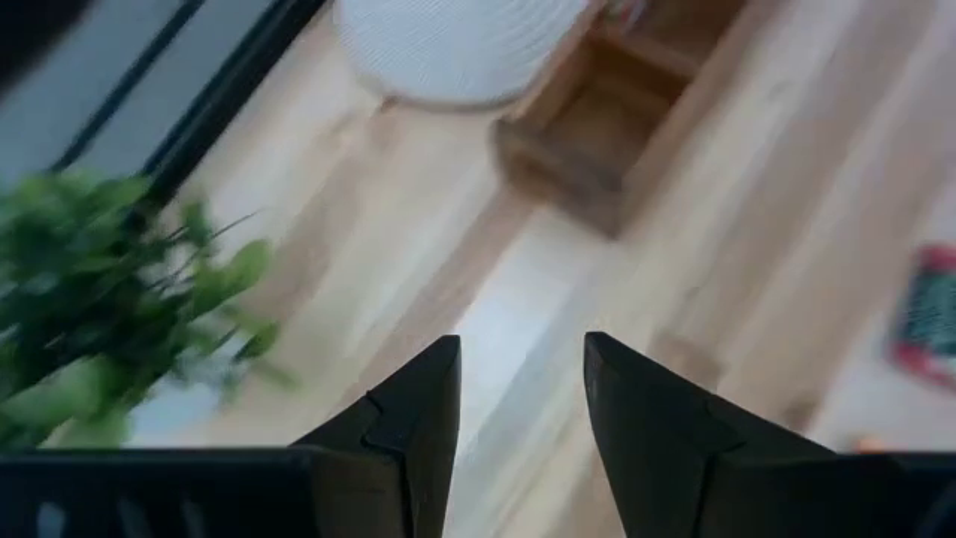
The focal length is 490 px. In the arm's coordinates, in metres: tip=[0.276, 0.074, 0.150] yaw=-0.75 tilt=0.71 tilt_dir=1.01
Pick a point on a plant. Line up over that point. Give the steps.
Plant: pixel (121, 319)
Spot straight below the gripper: (548, 409)
Gap right in the image: about -0.178 m
Gap up in the image: about 0.032 m
Image right, in the arm's axes = (cos(yaw), sin(yaw)) = (cos(-0.75), sin(-0.75)) = (0.732, -0.682)
Image up, in the arm's axes = (-sin(yaw), cos(yaw)) = (0.682, 0.732)
Move = gap right * image right + gap up * image up = -0.178 * (0.732, -0.682) + 0.032 * (0.682, 0.732) = (-0.108, 0.145) m
Goal = tip + move = (0.276, 0.074) + (-0.108, 0.145) = (0.168, 0.219) m
Distance to move = sqrt((-0.108)^2 + 0.145^2) = 0.181 m
Lined up already (within 0.02 m)? 0.181 >= 0.02, so no
